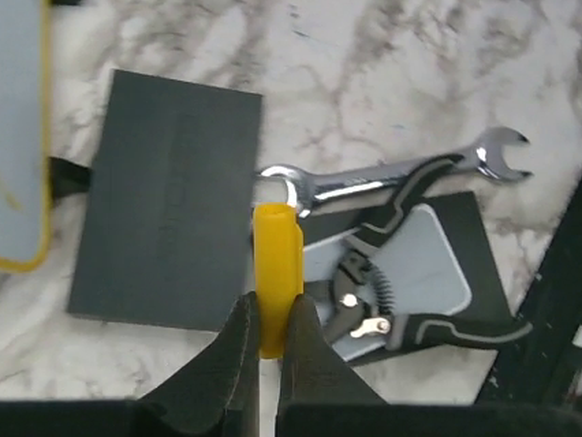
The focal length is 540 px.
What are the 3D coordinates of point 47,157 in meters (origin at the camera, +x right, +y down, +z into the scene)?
(-0.147, -0.036, 0.326)

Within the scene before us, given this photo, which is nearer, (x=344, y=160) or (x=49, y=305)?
(x=49, y=305)

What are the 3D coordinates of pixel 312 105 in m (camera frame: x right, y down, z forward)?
(0.016, -0.083, 0.398)

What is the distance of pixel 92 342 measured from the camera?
31.9cm

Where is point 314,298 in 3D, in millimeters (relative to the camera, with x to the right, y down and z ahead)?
(14, 45, 300)

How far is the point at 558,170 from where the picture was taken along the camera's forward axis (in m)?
0.424

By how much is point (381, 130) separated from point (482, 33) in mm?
138

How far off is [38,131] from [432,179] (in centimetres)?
24.1

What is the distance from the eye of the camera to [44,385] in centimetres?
30.7

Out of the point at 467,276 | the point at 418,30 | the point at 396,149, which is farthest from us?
the point at 418,30

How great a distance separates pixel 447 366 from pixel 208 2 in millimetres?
316

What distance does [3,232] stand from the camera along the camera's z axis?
0.279 m

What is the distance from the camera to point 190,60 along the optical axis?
389mm

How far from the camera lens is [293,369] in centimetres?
9.2

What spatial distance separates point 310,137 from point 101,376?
21.1 cm

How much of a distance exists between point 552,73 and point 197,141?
31.2 cm

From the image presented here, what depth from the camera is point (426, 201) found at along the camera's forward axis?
0.361 meters

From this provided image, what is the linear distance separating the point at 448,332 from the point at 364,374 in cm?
7.0

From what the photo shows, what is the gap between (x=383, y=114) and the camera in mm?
408

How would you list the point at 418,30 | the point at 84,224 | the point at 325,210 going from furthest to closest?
1. the point at 418,30
2. the point at 325,210
3. the point at 84,224

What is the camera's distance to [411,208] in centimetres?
32.5

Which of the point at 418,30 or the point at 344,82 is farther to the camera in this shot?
the point at 418,30
